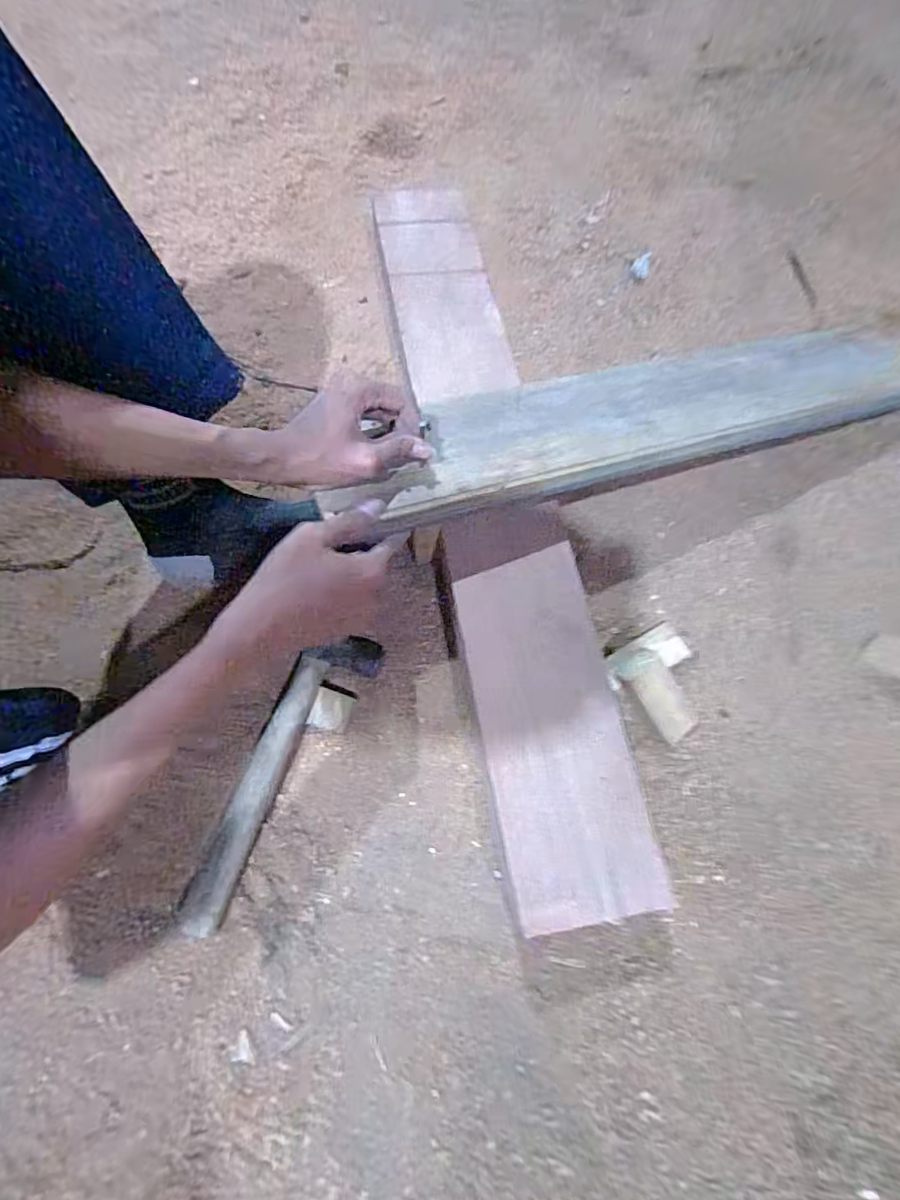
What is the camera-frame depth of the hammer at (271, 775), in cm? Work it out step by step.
Opposite edges: (358, 637), (178, 931)
Actual size across the view ≈ 29.6 cm
Size in the image = sqrt((358 - 178)^2 + (931 - 637)^2) = 345 px
Focal length ≈ 530 px
Distance from the camera = focal length * actual size / size in the image = 530 * 29.6 / 345 = 45.5 cm
